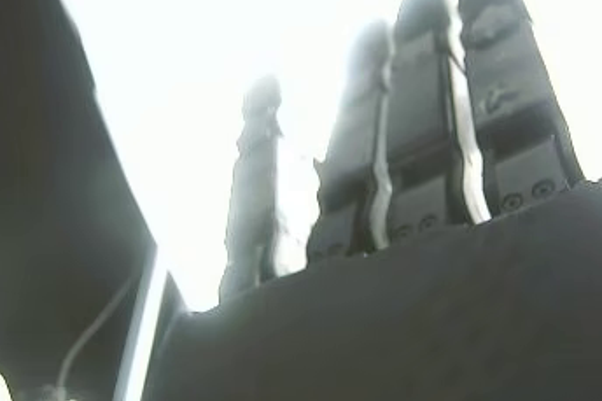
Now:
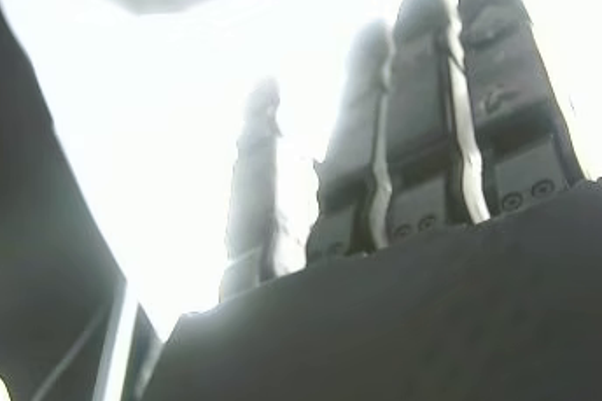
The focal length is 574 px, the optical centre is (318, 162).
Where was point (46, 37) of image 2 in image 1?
[94, 7]
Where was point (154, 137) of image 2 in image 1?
[197, 111]
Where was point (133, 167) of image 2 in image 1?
[173, 138]
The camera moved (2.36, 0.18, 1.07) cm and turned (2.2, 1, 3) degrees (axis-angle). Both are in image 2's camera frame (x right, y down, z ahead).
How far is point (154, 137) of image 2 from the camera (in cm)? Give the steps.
Same point in image 1: (197, 111)
Lens distortion: small
With the camera's turn undone = (197, 111) rotated by (-2.2, -1, -3) degrees = (185, 140)
Shift in x = 185 - 154 = 31 px
Pixels from centre = 185 - 318 = -133 px
Depth = (focal length × move right - pixels from centre × move ahead) / shift = (574 × 2.36 - (-133) × 1.07) / 31 = (1354.64 - (-142.31)) / 31 = 1496.95 / 31 = 48.3 cm
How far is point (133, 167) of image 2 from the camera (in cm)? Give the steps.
Same point in image 1: (173, 138)
Lens distortion: small
With the camera's turn undone = (173, 138) rotated by (-2.2, -1, -3) degrees = (162, 168)
Shift in x = 162 - 133 = 29 px
Pixels from centre = 162 - 318 = -156 px
Depth = (focal length × move right - pixels from centre × move ahead) / shift = (574 × 2.36 - (-156) × 1.07) / 29 = (1354.64 - (-166.92)) / 29 = 1521.56 / 29 = 52.5 cm
